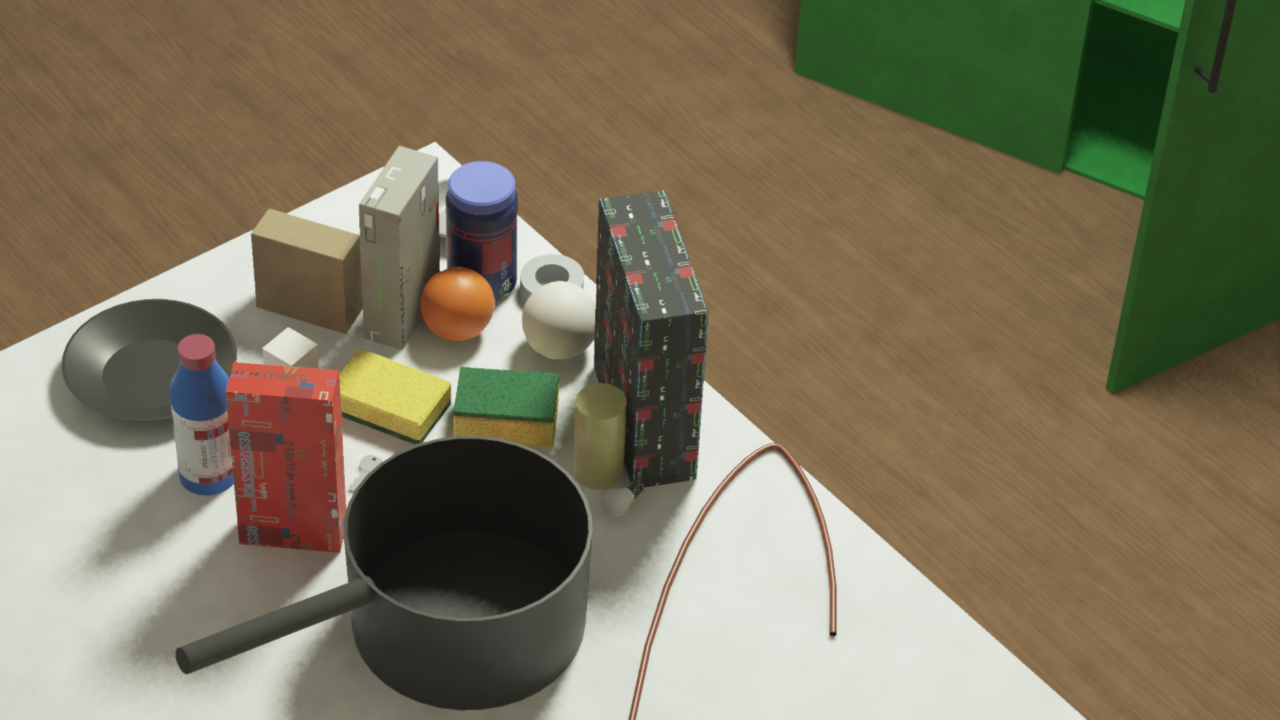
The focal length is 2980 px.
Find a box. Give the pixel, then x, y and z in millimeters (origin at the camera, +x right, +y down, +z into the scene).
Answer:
[651, 335], at (9, -20, 2455)

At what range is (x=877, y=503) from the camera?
3.746 metres

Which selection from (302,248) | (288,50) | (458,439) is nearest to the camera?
(458,439)

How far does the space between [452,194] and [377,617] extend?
1.522 ft

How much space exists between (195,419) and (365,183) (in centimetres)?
43.5

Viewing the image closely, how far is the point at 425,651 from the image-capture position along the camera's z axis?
2359mm

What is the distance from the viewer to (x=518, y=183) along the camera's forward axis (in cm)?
415.2

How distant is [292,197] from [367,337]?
1.448 meters

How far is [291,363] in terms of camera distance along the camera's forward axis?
8.631ft

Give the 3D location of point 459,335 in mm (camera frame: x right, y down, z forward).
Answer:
(-162, -22, 2676)

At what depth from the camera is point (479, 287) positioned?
2672mm

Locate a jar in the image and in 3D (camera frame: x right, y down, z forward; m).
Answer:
(483,224), at (-0.140, -0.121, 2.667)

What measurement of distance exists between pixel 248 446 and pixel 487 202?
35.5 centimetres

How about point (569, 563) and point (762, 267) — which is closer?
point (569, 563)

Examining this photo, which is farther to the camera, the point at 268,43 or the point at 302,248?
the point at 268,43

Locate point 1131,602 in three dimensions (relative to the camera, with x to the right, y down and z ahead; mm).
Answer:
(601, 296, 3644)

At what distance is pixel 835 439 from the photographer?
12.541 ft

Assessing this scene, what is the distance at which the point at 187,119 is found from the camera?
4.225 meters

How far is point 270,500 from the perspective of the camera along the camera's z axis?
2481 mm
